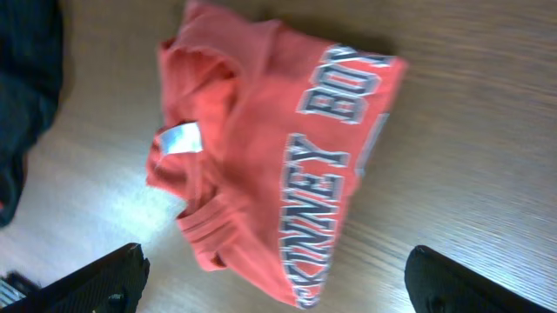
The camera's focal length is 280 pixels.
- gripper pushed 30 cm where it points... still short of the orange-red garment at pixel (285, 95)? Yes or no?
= No
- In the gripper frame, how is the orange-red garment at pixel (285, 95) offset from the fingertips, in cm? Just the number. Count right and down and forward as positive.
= 0.6, -2.2, 15.1
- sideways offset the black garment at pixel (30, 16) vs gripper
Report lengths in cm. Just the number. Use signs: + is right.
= -28.9
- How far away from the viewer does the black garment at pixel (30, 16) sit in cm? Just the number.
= 32.8
